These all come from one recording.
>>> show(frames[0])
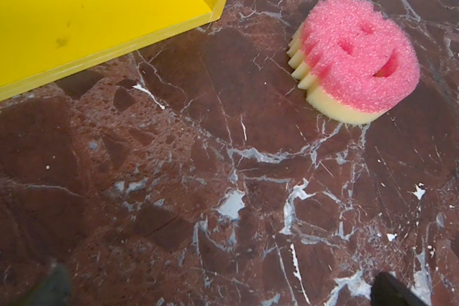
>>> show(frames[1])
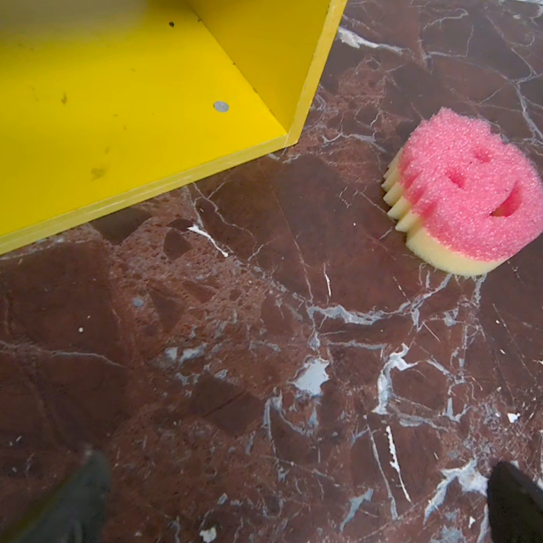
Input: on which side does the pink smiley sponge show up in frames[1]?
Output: right
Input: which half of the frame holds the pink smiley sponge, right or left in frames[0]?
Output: right
